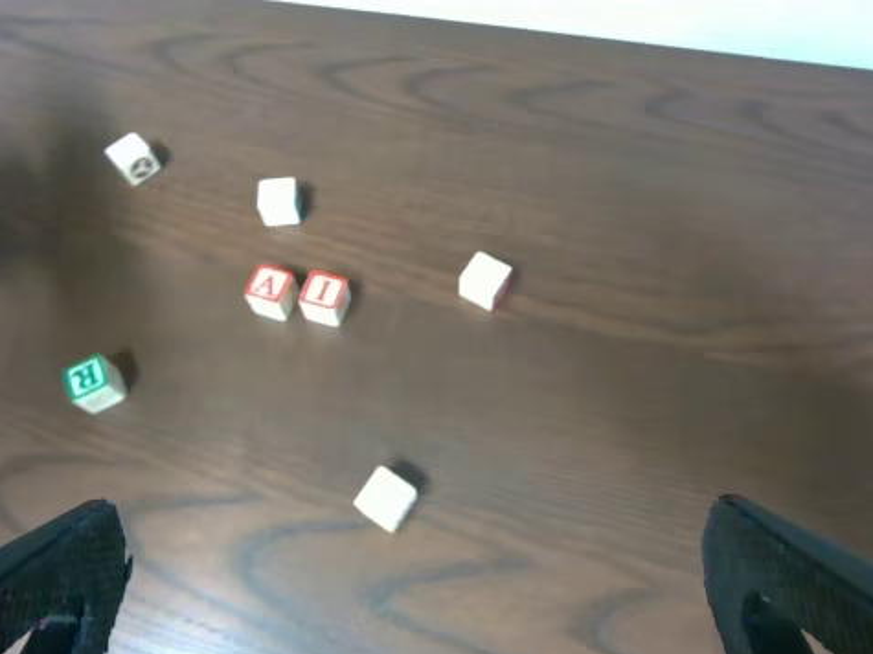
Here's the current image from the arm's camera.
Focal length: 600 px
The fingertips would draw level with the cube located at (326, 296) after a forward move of 36.2 centimetres.
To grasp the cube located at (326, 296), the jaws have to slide left.
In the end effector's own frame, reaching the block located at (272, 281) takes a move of 10.7 centimetres to the left, 9.3 centimetres down and 37.6 centimetres forward.
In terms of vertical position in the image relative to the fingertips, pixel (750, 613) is further down.
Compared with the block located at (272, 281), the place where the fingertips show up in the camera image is lower.
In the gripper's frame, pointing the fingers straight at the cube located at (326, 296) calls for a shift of 6.3 centimetres to the left and 10.0 centimetres down.
